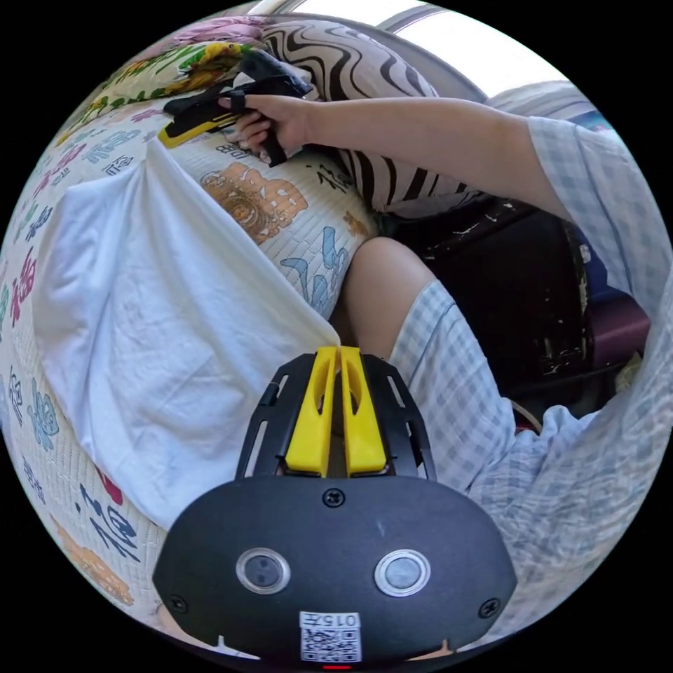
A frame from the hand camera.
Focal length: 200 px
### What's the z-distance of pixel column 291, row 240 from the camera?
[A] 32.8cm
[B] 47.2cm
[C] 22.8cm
C

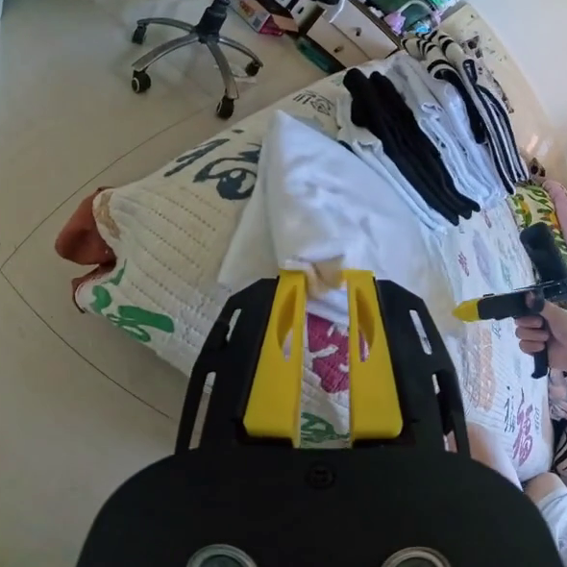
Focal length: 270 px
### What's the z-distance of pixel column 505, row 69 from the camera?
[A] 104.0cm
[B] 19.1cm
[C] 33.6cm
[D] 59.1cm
A

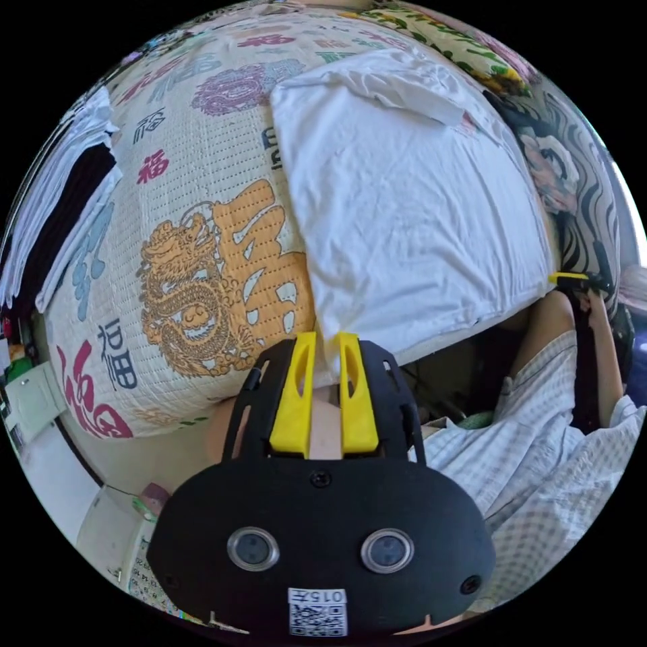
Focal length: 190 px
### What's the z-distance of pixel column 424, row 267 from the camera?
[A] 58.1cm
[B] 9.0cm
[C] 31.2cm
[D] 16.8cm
D

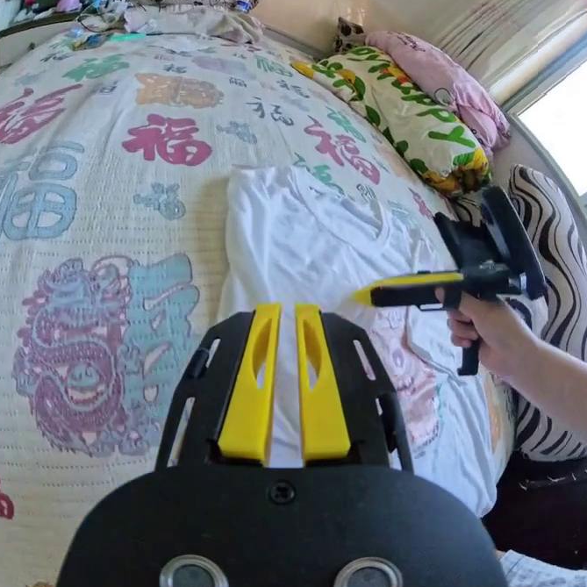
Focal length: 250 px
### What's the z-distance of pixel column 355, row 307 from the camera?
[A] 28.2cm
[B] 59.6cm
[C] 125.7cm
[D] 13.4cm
A

